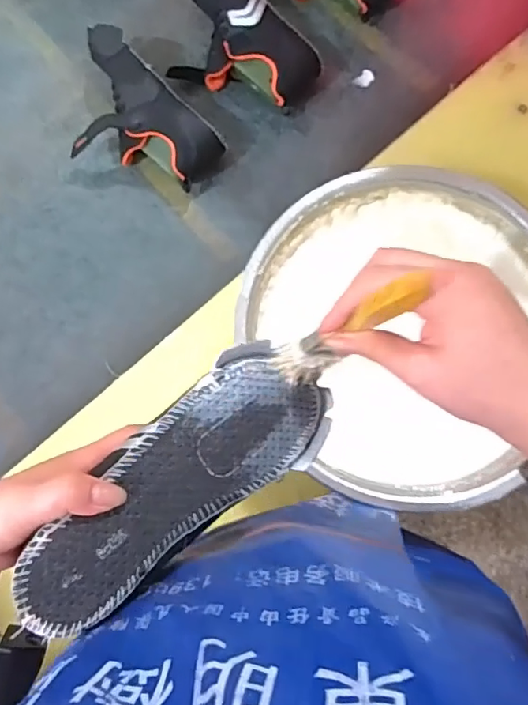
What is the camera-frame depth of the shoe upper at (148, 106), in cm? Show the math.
Edge pixels: (89, 27), (215, 172)
Physical size parallel to the image plane ≈ 25.0 cm
Size in the image = sqrt((215 - 89)^2 + (172 - 27)^2) = 192 px
Focal length ≈ 530 px
Distance from the camera = focal length * physical size / size in the image = 530 * 25.0 / 192 = 69.0 cm
